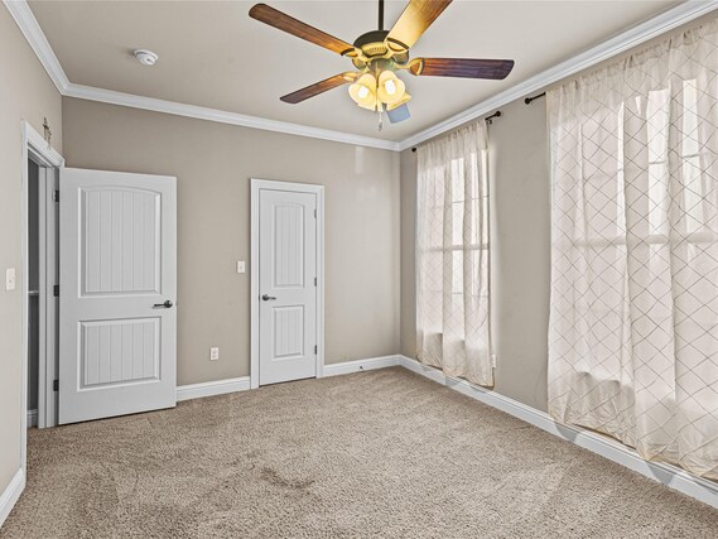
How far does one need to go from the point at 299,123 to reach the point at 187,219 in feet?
4.95

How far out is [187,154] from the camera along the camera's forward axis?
392 centimetres

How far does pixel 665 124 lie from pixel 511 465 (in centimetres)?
226

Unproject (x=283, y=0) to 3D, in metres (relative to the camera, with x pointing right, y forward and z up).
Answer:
(-0.42, 2.32, 1.50)

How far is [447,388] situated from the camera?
4180 millimetres

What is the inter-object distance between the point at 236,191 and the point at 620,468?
3829 millimetres

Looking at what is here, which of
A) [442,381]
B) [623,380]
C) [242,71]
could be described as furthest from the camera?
[442,381]

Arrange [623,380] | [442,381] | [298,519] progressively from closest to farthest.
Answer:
[298,519] < [623,380] < [442,381]

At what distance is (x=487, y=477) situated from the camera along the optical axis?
8.33ft

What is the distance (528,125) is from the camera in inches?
132

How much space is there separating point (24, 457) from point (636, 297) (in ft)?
12.4

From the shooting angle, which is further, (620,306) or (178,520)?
(620,306)

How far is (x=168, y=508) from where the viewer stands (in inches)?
88.0

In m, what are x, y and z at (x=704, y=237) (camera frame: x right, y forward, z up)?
(1.85, 2.22, 0.17)

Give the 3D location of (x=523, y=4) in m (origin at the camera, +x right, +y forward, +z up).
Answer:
(0.93, 2.36, 1.51)

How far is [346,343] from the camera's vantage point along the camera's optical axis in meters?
4.80

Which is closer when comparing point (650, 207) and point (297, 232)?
point (650, 207)

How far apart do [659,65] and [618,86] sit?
24 cm

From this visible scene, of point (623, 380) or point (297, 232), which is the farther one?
point (297, 232)

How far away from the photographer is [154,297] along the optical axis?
3.66m

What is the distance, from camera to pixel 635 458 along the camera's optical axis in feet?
8.45

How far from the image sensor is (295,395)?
4.02 meters

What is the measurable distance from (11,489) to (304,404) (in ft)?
6.79
